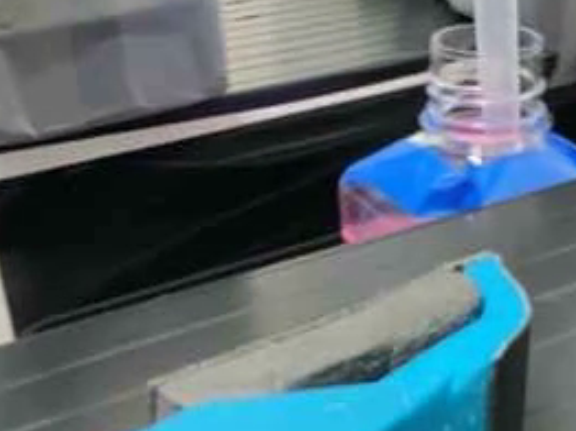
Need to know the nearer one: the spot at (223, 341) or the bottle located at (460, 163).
the spot at (223, 341)
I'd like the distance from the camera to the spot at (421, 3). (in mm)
456 mm
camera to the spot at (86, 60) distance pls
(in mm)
312 mm
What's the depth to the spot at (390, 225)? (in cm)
29.4 cm
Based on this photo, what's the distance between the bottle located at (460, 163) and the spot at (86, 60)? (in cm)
12.4 cm
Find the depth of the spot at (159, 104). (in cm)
32.7 cm
